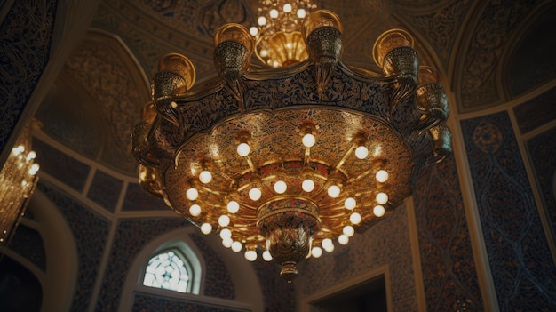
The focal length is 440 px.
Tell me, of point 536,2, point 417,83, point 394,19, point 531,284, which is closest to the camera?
point 417,83

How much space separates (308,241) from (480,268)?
1.75 meters

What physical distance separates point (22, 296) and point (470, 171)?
4.86 meters

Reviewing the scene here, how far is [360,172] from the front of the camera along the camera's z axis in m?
2.98

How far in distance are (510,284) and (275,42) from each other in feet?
8.83

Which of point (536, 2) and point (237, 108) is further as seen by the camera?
point (536, 2)

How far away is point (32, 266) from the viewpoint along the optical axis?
4.82m

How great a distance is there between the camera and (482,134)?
14.6 feet

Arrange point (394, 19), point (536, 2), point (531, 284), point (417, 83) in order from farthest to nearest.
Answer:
1. point (394, 19)
2. point (536, 2)
3. point (531, 284)
4. point (417, 83)

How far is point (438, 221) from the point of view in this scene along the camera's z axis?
4.31 meters

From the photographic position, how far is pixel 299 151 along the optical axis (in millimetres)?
2834

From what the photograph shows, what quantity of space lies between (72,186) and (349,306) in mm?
3859

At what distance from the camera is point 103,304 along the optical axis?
477 centimetres

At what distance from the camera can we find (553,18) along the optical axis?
14.2ft

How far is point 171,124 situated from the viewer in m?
2.70

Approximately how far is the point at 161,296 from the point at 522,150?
4178mm

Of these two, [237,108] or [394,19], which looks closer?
[237,108]

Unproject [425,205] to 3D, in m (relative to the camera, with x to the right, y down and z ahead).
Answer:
(1.53, 0.51, 4.55)

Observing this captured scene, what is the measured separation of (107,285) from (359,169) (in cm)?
336

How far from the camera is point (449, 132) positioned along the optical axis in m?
3.12

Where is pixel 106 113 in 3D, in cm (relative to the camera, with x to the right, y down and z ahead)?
(-223, -55, 572)

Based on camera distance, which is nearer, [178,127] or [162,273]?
[178,127]

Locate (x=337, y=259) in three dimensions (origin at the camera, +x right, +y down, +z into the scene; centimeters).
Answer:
(76, 133, 571)
